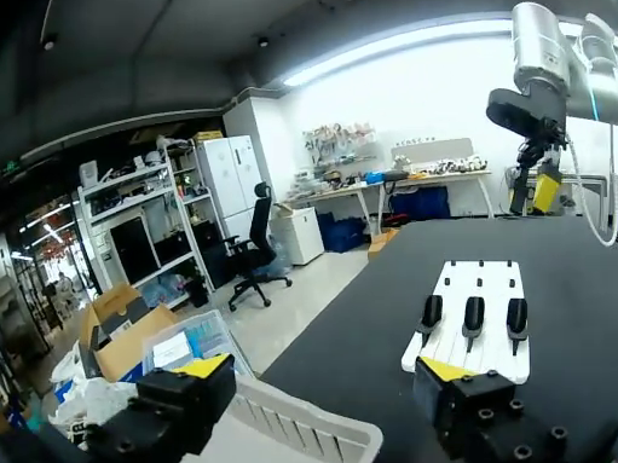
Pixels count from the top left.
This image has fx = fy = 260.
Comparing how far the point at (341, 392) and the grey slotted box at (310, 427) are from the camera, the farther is the point at (341, 392).
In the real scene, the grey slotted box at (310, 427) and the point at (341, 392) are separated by 0.3 feet, point to point.
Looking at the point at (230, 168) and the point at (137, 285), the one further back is the point at (230, 168).
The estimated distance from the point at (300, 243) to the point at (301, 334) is 8.4 feet.
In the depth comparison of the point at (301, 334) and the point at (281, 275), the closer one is the point at (301, 334).
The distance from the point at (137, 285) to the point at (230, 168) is 6.3 feet.
